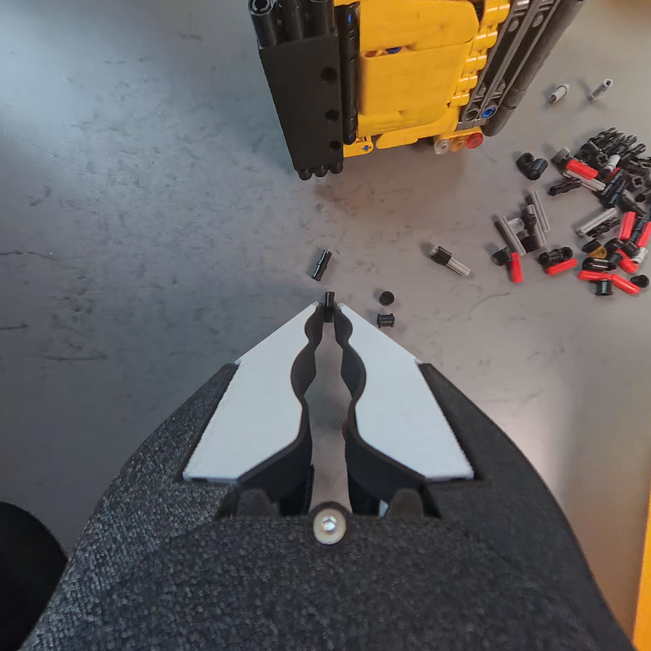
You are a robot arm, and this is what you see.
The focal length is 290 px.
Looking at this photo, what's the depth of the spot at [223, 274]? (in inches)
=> about 6.1in
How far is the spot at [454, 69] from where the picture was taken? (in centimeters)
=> about 11.1cm
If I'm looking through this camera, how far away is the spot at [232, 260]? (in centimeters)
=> about 15.7cm
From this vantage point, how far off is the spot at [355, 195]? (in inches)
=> about 6.4in
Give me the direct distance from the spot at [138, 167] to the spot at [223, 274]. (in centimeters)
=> about 7.2cm
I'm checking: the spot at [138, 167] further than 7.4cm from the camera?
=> yep
